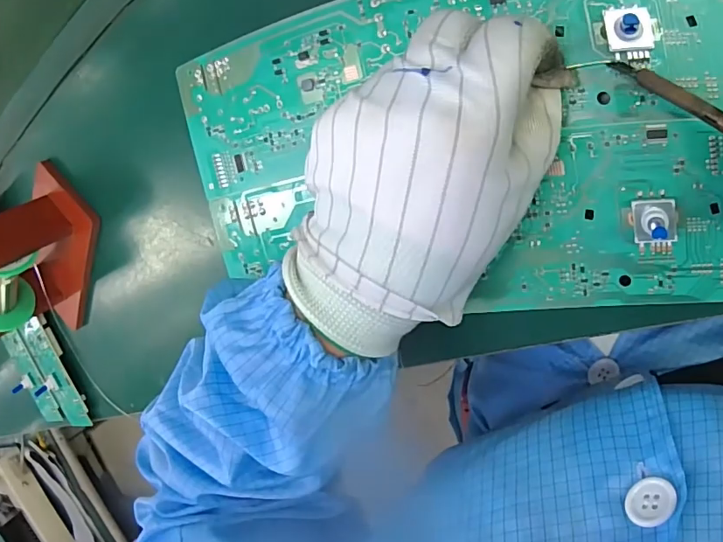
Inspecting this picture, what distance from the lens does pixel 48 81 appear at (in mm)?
397

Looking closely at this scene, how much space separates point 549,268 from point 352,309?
0.314ft

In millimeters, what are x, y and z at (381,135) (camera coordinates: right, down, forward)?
(6, -47, 182)

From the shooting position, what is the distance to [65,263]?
1.477 ft

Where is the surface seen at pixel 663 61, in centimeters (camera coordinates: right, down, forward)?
(11.9, -9.3, 18.6)

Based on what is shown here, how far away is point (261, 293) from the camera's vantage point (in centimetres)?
22.6

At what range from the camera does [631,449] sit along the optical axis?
0.181 meters

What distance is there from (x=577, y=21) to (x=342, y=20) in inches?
4.19

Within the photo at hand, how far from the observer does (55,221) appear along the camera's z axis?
42.5 centimetres

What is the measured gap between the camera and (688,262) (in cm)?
20.6

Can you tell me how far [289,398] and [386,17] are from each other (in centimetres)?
17.4

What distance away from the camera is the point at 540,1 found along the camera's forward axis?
0.660 feet

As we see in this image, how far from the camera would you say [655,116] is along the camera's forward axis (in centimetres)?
19.5

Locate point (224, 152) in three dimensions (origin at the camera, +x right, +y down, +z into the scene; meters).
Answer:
(-0.076, -0.067, 0.289)

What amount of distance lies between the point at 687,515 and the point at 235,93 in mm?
287

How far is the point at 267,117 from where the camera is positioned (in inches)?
10.73
